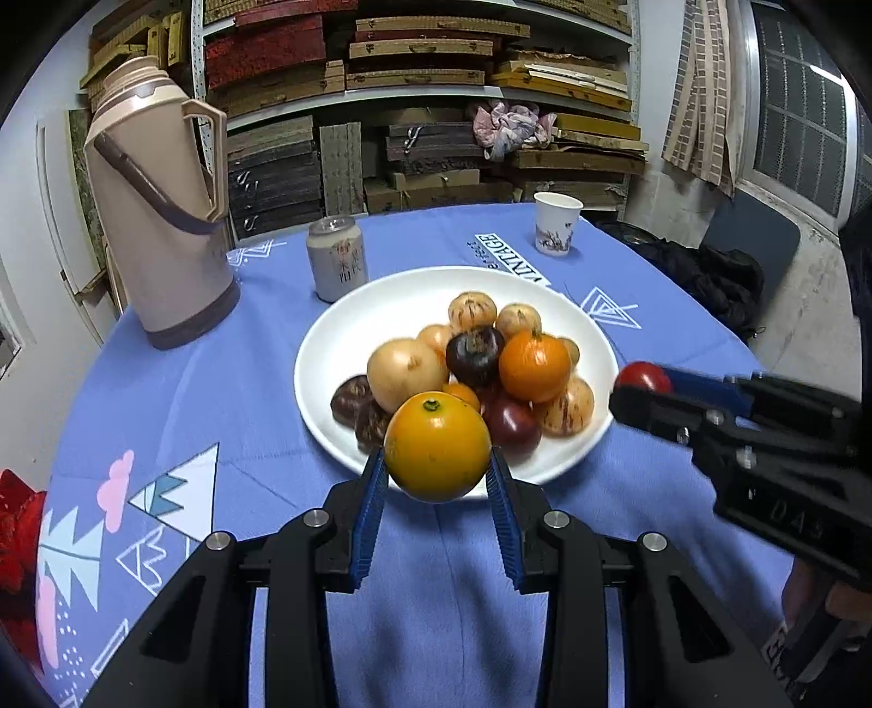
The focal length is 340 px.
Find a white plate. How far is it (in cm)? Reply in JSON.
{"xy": [327, 349], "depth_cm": 27.9}
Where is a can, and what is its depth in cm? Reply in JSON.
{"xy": [337, 257], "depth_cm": 33.2}
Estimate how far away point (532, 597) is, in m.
0.155
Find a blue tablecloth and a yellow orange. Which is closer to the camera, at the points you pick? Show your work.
Blue tablecloth: pixel (218, 392), depth ≈ 27.2 cm
Yellow orange: pixel (437, 445), depth ≈ 9.8 cm
Compare the depths: 9.8 < 27.2
Closer: yellow orange
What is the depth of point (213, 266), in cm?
33.5
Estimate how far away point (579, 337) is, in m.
0.284
